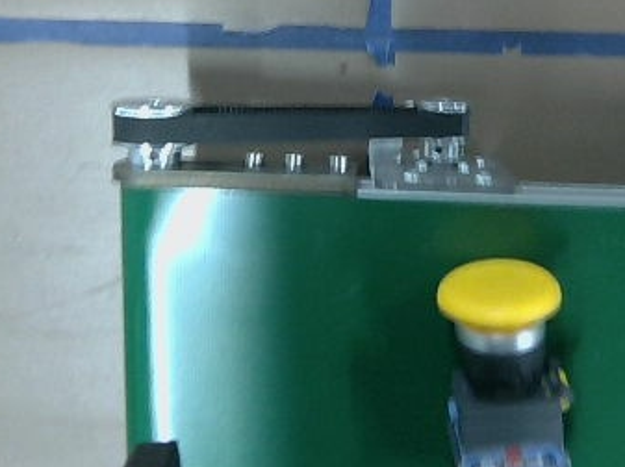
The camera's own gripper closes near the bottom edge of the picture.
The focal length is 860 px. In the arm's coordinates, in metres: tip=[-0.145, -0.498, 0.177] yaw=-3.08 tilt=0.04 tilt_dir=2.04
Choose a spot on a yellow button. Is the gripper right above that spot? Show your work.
Yellow button: at (490, 293)
Going straight down, the gripper lands at: (404, 264)
Error right in the picture ≈ 0.028 m
Error up in the picture ≈ -0.008 m
Picture right, in the arm's axes = (cos(yaw), sin(yaw)) = (cos(-3.08), sin(-3.08)) = (-0.998, -0.062)
Picture up, in the arm's axes = (-sin(yaw), cos(yaw)) = (0.062, -0.998)
Move = error right · picture right + error up · picture up = 0.028 · (-0.998, -0.062) + (-0.008) · (0.062, -0.998) = (-0.028, 0.006) m
Goal = tip + move = (-0.145, -0.498) + (-0.028, 0.006) = (-0.173, -0.492) m
Distance to move = √((-0.028)² + 0.006²) = 0.029 m
Lined up (within 0.02 m)? 0.029 ≥ 0.02, so no
